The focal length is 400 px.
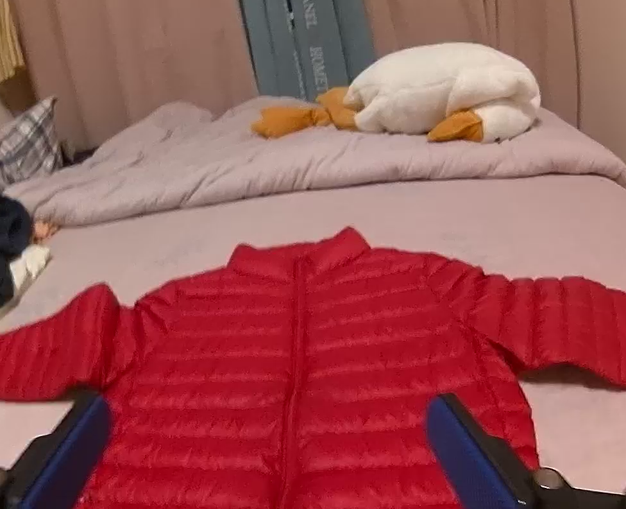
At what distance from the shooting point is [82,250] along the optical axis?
73.1 centimetres

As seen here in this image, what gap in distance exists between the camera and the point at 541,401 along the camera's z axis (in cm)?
28.8

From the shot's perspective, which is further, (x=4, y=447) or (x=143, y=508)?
(x=4, y=447)

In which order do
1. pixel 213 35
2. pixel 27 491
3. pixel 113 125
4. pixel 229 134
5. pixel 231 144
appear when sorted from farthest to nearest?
pixel 113 125 → pixel 213 35 → pixel 229 134 → pixel 231 144 → pixel 27 491

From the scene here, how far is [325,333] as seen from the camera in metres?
0.392

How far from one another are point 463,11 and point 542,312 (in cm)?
128.8

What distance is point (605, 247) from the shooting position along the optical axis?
1.560ft

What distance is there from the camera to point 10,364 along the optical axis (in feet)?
1.311

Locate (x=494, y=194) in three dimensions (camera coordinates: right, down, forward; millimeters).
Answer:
(337, -115, 676)

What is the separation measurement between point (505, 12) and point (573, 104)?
1.462ft

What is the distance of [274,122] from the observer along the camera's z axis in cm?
103.2

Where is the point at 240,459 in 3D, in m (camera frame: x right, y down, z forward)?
(-0.052, 0.154, 0.265)

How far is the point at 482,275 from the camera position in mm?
422

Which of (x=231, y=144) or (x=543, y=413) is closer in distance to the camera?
(x=543, y=413)

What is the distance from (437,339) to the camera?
13.89 inches

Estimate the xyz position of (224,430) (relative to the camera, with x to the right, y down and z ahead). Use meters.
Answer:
(-0.070, 0.142, 0.292)

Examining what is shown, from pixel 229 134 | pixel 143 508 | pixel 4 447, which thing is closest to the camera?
pixel 143 508

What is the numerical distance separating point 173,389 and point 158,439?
0.193 ft

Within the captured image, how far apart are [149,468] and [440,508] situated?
0.732 feet

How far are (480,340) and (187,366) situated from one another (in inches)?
11.20

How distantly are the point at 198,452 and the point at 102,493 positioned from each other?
9.1 centimetres

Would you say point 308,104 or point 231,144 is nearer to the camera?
point 231,144

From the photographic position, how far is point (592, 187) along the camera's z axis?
0.652 m
